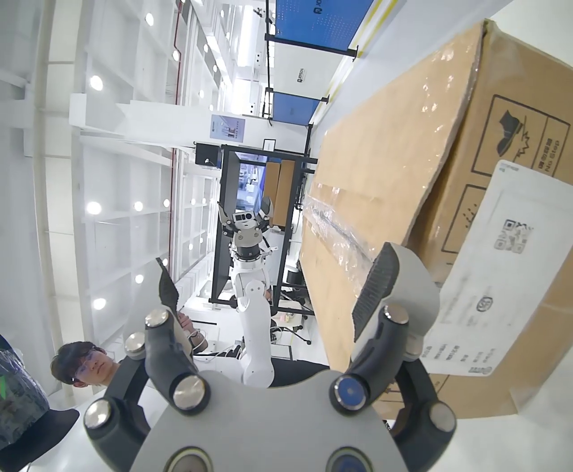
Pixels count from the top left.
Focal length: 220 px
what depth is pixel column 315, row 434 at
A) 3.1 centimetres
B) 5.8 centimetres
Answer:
B)
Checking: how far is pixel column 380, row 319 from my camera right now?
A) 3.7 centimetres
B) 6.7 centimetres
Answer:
B)
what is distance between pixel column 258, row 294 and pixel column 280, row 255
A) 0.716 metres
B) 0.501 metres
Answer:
B)
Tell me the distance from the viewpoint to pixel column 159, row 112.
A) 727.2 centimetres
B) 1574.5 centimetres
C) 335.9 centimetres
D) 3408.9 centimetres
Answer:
C)
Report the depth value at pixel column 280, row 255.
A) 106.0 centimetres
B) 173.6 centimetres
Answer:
A)
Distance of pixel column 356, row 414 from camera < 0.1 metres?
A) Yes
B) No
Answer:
A)
